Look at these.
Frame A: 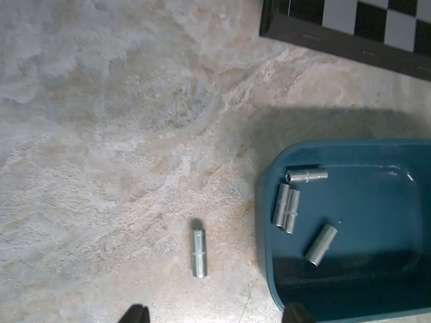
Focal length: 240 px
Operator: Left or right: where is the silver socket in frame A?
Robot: Right.
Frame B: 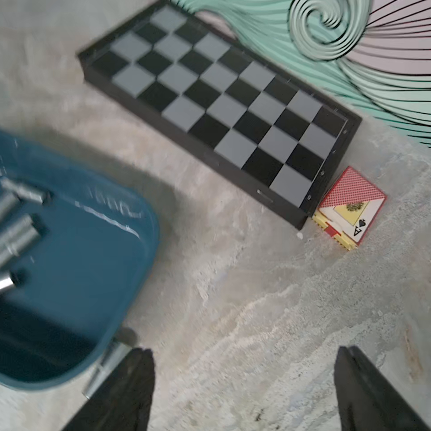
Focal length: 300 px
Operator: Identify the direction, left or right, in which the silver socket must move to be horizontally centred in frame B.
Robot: Right.
